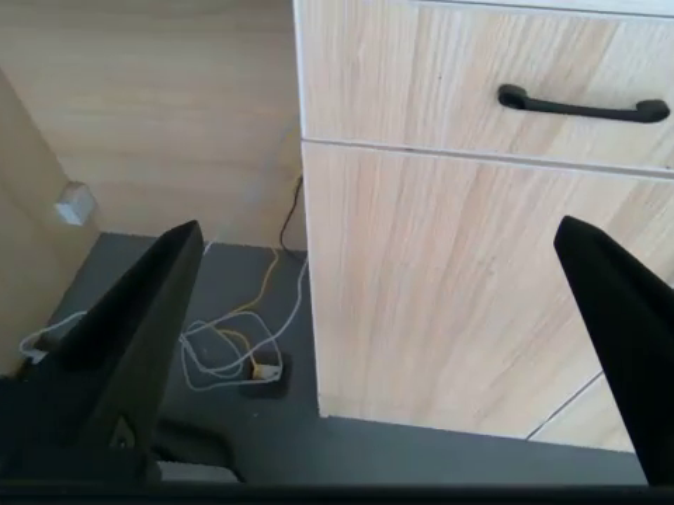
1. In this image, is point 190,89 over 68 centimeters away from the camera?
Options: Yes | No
Yes
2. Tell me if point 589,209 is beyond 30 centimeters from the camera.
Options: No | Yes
Yes
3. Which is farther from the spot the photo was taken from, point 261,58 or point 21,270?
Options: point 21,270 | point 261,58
point 21,270
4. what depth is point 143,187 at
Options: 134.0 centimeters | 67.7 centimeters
134.0 centimeters
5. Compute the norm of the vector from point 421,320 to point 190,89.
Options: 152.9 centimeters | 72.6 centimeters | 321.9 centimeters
72.6 centimeters
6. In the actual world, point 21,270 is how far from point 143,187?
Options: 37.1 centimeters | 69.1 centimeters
37.1 centimeters
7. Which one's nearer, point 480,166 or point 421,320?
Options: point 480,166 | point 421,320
point 480,166
